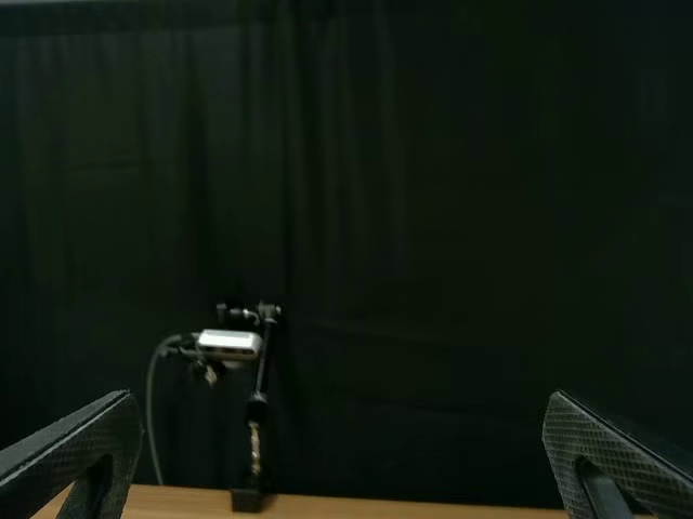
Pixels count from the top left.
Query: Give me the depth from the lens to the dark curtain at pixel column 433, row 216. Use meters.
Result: 0.694 meters.
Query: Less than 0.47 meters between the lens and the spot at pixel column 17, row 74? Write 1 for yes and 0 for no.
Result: 0
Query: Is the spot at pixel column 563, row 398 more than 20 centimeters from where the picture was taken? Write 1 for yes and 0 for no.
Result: 0
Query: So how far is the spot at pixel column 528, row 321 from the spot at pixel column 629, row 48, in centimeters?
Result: 44.6 centimeters.
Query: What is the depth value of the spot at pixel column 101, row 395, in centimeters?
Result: 80.0 centimeters.
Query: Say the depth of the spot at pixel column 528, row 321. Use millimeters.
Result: 679 millimeters.
